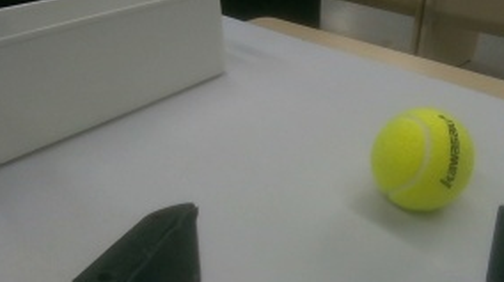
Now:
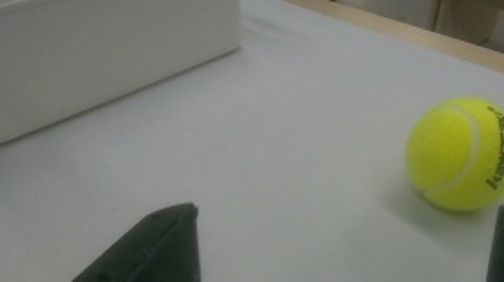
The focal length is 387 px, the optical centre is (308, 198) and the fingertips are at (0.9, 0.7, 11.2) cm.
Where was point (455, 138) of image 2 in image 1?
[411, 143]
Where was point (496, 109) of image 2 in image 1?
[446, 117]
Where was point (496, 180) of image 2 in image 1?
[449, 179]
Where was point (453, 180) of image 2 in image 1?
[411, 181]
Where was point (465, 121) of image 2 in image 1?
[419, 128]
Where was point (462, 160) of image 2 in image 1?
[417, 163]
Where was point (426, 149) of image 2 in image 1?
[387, 155]
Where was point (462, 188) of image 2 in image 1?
[420, 189]
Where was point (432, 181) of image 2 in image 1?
[393, 184]
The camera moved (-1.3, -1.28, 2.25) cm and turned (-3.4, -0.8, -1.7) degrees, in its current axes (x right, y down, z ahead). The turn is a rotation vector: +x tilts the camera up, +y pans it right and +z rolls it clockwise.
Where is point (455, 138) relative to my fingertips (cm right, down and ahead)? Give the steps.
In image 1: (411, 143)
Lens distortion: small
Corrected for the turn = (411, 143) rotated by (3.4, 0.8, 1.7) degrees = (420, 122)
Disparity in x = 420 - 455 = -35 px
Pixels from centre = 420 - 308 = 112 px
Depth = (focal length * move right - pixels from centre * move ahead) / disparity = (387 * (-1.3) - 112 * 2.25) / (-35) = (-503.1 - 252) / (-35) = -755.1 / (-35) = 21.6 cm
Right of the camera = (x - centre x) * depth / focal length = (455 - 308) * 21.6 / 387 = 8.2 cm
Down from the camera = (y - centre y) * depth / focal length = (138 - 198) * 21.6 / 387 = -3.3 cm
From the fingertips = (right, down, depth) - fingertips = (8.2, -3.3, 21.6) - (0.9, 0.7, 11.2) = (7.3, -4.0, 10.4) cm
Between the fingers? no
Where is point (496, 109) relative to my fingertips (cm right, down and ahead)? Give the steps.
In image 1: (446, 117)
Lens distortion: small
Corrected for the turn = (446, 117) rotated by (3.4, 0.8, 1.7) degrees = (457, 97)
Disparity in x = 457 - 496 = -39 px
Pixels from centre = 457 - 308 = 149 px
Depth = (focal length * move right - pixels from centre * move ahead) / disparity = (387 * (-1.3) - 149 * 2.25) / (-39) = (-503.1 - 335.25) / (-39) = -838.35 / (-39) = 21.5 cm
Right of the camera = (x - centre x) * depth / focal length = (496 - 308) * 21.5 / 387 = 10.4 cm
Down from the camera = (y - centre y) * depth / focal length = (109 - 198) * 21.5 / 387 = -4.9 cm
From the fingertips = (right, down, depth) - fingertips = (10.4, -4.9, 21.5) - (0.9, 0.7, 11.2) = (9.5, -5.6, 10.3) cm
Between the fingers? no
